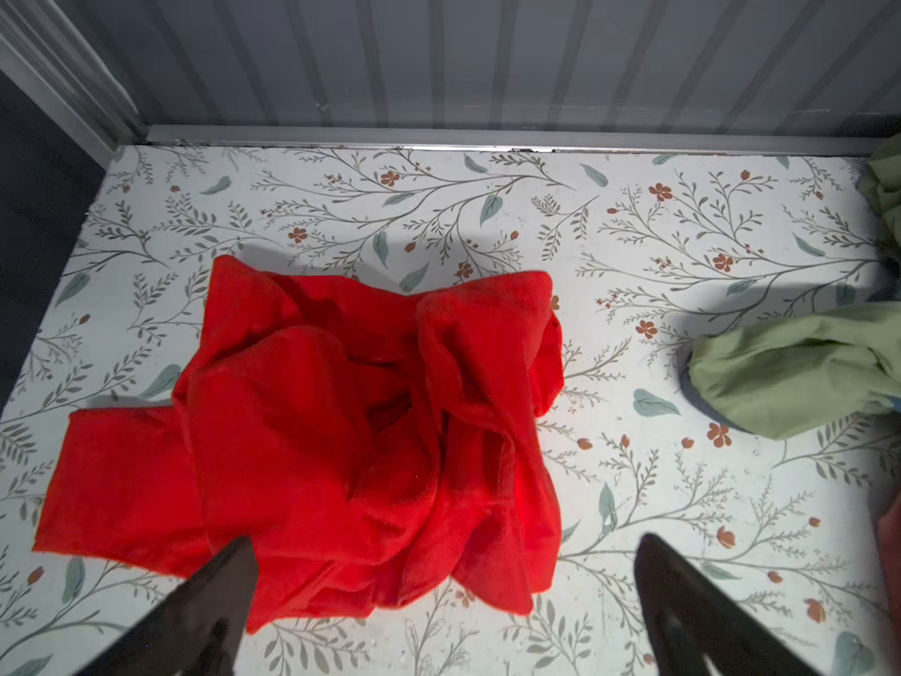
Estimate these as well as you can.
Question: The red cloth seen at (343,436) sits on which side of the fingers, left or right?
Answer: left

Question: What advance is still needed to bring the fingertips level with the red cloth seen at (343,436) (inches)? Just the number.
Answer: 3.7

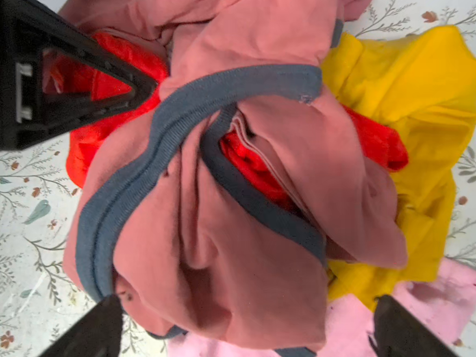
Question: The red cloth seen at (77,77) sits on which side of the fingers, left or right?
Answer: left

Question: What advance is still needed to bring the fingertips level with the red cloth seen at (77,77) (inches)? Just the number.
Answer: 4.9

